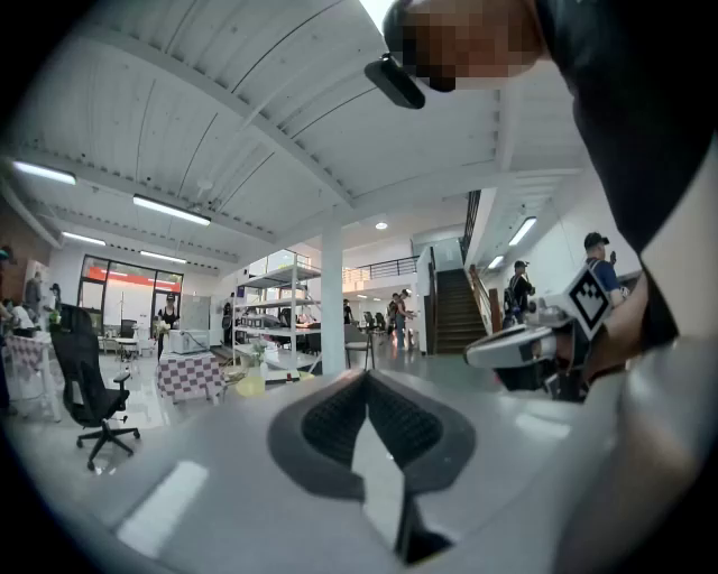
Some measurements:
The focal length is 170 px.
please estimate depth for the surface at (387, 155)
Answer in cm. Number only. -> 161
What's farther from the viewpoint: the pillar at pixel (333, 299) or the surface at (427, 327)? -> surface at (427, 327)
From where this photo was taken, how far away is the surface at (315, 151) in cm? Number only. -> 150
what is distance of the surface at (256, 285) to the camera
Answer in cm. Number only. -> 305
Report the depth value at the surface at (235, 239). Answer in cm. Number only. -> 318
